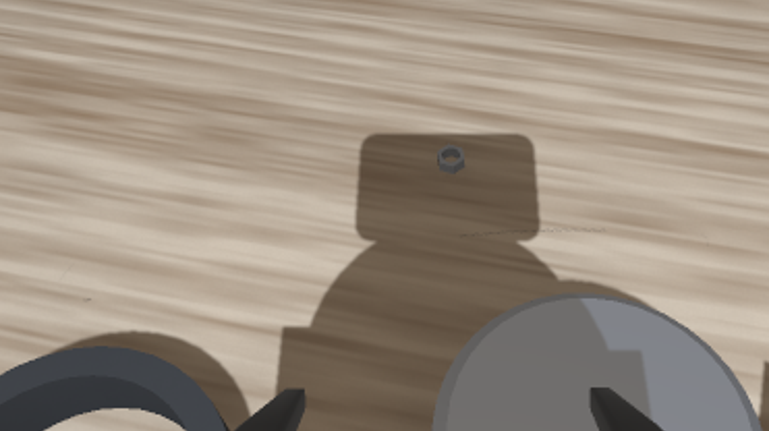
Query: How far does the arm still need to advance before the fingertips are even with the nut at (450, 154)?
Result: 0.178 metres
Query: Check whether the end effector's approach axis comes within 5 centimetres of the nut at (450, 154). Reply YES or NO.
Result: YES
